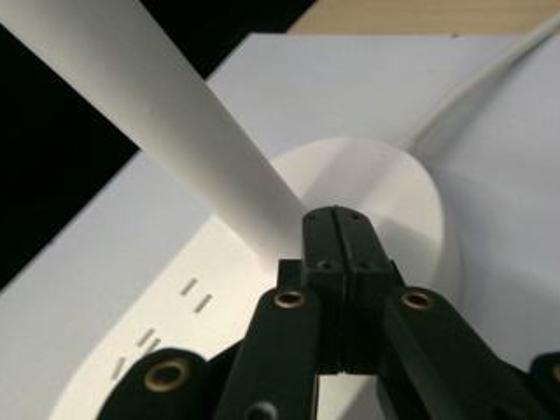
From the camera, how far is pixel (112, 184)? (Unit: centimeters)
about 32.4 centimeters
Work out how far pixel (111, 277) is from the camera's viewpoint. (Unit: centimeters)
about 24.1 centimeters
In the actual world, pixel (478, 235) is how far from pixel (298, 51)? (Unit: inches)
about 8.3 inches
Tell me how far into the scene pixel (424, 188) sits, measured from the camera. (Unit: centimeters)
about 11.9 centimeters
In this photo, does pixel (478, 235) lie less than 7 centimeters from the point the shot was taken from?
nope
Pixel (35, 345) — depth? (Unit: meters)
about 0.241 meters
